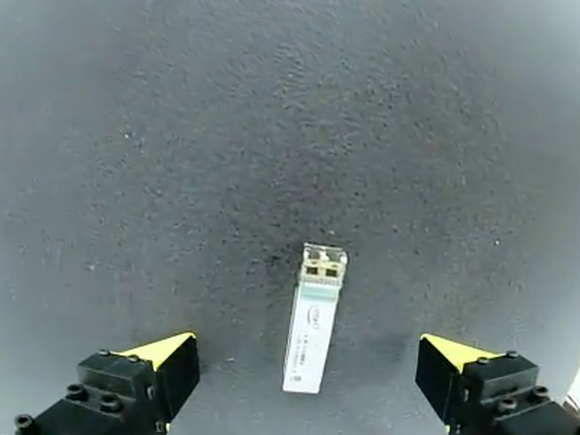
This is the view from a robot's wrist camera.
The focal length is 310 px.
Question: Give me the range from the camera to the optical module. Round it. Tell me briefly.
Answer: From the viewpoint of this photo, the optical module is 0.10m away.

